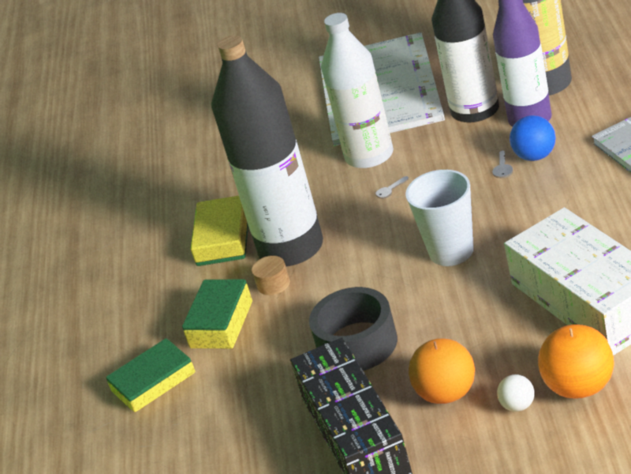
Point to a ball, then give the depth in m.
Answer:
(532, 137), 2.010 m

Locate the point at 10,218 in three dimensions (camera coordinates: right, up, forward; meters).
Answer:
(-0.435, 0.026, 2.222)

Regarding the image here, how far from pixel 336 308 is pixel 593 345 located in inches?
13.28

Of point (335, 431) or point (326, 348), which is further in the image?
point (326, 348)

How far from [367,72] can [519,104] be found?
0.698ft

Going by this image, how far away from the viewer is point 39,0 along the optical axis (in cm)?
274.4

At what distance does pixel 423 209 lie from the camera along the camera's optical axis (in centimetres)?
185.9

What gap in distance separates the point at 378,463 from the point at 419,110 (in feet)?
2.28

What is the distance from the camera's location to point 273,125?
1.87 m

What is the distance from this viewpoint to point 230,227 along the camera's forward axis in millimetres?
2033

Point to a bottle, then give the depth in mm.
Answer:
(354,96), 2054 mm

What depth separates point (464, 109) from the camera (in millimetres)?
2141

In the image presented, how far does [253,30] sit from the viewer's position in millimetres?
2490

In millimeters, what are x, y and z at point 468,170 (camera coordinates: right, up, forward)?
(202, 88, 2067)

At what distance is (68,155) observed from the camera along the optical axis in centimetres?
232.0

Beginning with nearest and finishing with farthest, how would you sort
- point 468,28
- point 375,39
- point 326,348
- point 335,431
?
point 335,431 → point 326,348 → point 468,28 → point 375,39

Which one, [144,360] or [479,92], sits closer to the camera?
[144,360]

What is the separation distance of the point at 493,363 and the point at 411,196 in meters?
0.25

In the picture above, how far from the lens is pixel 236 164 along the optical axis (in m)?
1.91
